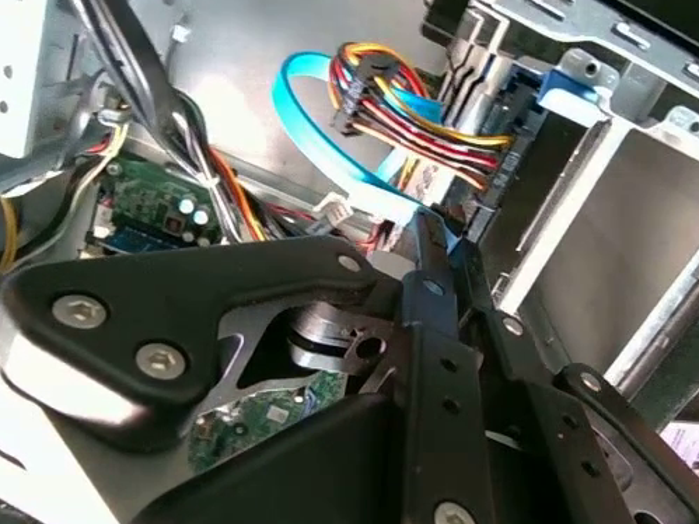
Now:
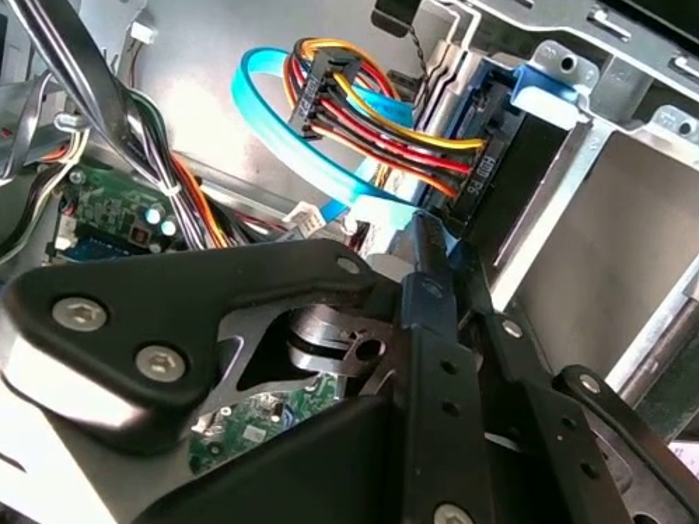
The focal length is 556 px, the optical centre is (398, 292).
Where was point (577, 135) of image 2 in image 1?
[597, 132]
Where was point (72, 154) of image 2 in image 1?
[111, 148]
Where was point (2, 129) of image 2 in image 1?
[53, 124]
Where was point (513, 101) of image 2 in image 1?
[539, 101]
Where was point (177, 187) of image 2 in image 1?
[216, 178]
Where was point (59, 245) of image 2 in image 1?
[98, 234]
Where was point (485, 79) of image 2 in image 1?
[511, 80]
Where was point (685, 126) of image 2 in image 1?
[696, 125]
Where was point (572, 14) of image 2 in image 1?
[597, 26]
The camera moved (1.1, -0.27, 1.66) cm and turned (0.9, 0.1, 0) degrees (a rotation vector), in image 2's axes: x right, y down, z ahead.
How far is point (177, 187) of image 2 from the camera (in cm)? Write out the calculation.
In image 1: (216, 178)
Lens distortion: small
Without the rotation = (216, 178) rotated by (-0.9, -0.1, 0) degrees = (215, 187)
Disparity in x = 215 - 177 = 38 px
Pixels from centre = 215 - 398 = -183 px
Depth = (focal length × move right - pixels from centre × move ahead) / disparity = (556 × 1.1 - (-183) × 1.66) / 38 = (611.6 - (-303.78)) / 38 = 915.38 / 38 = 24.1 cm
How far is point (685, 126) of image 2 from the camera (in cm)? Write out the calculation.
In image 1: (696, 125)
Lens distortion: small
Without the rotation = (696, 125) rotated by (-0.9, -0.1, 0) degrees = (693, 135)
Disparity in y = 135 - 126 = 9 px, too small to triangulate
Depth by eye ≈ 14.1 cm
